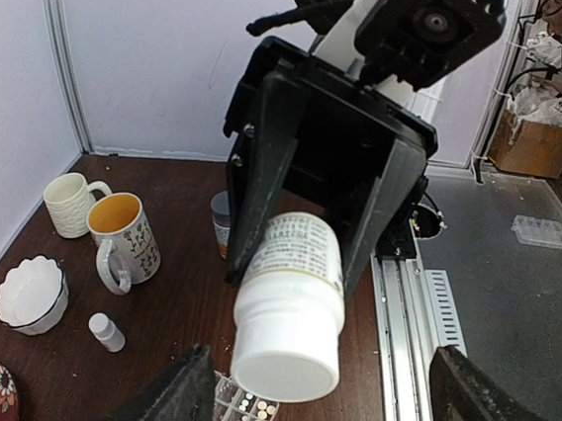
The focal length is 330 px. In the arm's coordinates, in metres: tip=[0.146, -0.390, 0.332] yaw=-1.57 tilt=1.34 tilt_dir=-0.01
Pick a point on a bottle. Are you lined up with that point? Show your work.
Bottle: pixel (103, 327)
Where the gripper would land if it went straight down: (323, 366)
Error right in the picture ≈ -0.259 m
Error up in the picture ≈ 0.117 m
Picture right, in the arm's axes = (cos(yaw), sin(yaw)) = (cos(-1.57), sin(-1.57)) = (0.001, -1.000)
Picture up, in the arm's axes = (-sin(yaw), cos(yaw)) = (1.000, 0.001)
Move = error right · picture right + error up · picture up = -0.259 · (0.001, -1.000) + 0.117 · (1.000, 0.001) = (0.117, 0.259) m
Target = tip + move = (0.146, -0.390) + (0.117, 0.259) = (0.263, -0.131) m
Distance to move = √(0.117² + 0.259²) = 0.284 m
Lined up (within 0.02 m)? 0.284 ≥ 0.02, so no
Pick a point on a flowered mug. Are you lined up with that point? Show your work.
Flowered mug: pixel (129, 258)
Where the gripper would land if it went straight down: (323, 366)
Error right in the picture ≈ -0.259 m
Error up in the picture ≈ 0.226 m
Picture right, in the arm's axes = (cos(yaw), sin(yaw)) = (cos(-1.57), sin(-1.57)) = (0.001, -1.000)
Picture up, in the arm's axes = (-sin(yaw), cos(yaw)) = (1.000, 0.001)
Move = error right · picture right + error up · picture up = -0.259 · (0.001, -1.000) + 0.226 · (1.000, 0.001) = (0.226, 0.259) m
Target = tip + move = (0.146, -0.390) + (0.226, 0.259) = (0.372, -0.131) m
Distance to move = √(0.226² + 0.259²) = 0.344 m
Lined up (within 0.02 m)? 0.344 ≥ 0.02, so no
